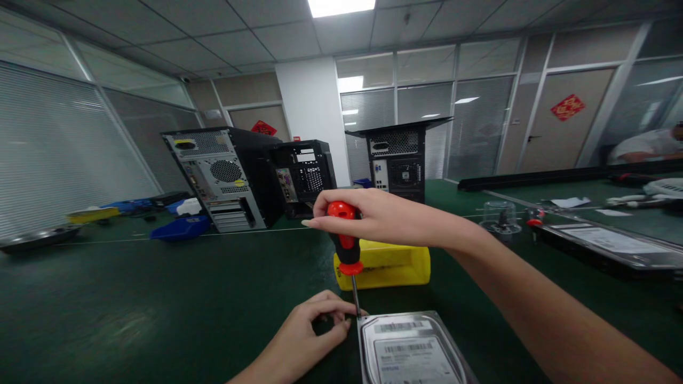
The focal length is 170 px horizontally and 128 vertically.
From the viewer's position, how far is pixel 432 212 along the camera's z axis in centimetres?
12.4

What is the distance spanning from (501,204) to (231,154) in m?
0.721

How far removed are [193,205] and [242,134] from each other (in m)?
0.610

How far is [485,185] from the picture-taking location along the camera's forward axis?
82.5 cm

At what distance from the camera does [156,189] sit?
8.584ft

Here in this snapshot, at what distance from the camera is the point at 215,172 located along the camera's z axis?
499 millimetres

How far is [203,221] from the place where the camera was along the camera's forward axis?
22.40 inches

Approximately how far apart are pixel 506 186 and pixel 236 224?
1180 mm

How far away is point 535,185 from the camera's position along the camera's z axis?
77.9 centimetres

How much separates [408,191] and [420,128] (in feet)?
0.825

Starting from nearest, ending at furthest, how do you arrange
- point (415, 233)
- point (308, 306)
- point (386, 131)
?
point (415, 233), point (308, 306), point (386, 131)

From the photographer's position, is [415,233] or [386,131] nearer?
[415,233]

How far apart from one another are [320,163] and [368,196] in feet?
1.410

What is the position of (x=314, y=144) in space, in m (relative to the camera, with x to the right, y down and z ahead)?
(-0.095, -0.191, 0.518)

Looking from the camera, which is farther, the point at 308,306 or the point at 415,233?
the point at 308,306

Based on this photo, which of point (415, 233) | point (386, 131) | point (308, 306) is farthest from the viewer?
point (386, 131)

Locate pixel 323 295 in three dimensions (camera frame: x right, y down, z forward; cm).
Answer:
(-3.0, 19.6, 23.4)

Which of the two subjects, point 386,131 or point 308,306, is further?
point 386,131

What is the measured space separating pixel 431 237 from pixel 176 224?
856mm

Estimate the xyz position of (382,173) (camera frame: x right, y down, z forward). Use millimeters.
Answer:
(120, -77, 547)

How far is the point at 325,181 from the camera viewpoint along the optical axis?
0.579 meters

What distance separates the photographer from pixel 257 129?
3124mm

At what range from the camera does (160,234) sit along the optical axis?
1.849 ft
